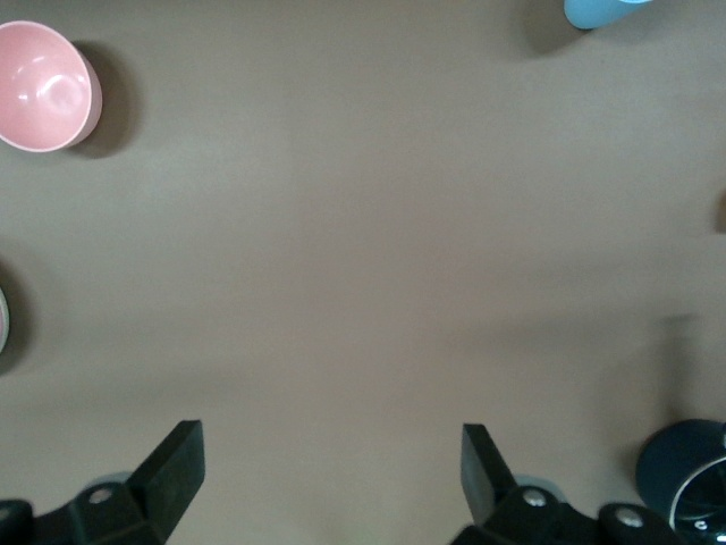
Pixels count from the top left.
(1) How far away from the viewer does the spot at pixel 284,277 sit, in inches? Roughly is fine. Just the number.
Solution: 22
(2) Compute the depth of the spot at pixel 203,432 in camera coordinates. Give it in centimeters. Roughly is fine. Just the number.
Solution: 61
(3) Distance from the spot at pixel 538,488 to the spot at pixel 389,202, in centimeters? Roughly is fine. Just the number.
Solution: 46
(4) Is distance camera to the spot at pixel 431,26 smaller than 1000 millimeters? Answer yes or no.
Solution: yes
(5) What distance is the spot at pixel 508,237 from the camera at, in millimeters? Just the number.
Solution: 545
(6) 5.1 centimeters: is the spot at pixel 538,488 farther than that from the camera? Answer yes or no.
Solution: yes
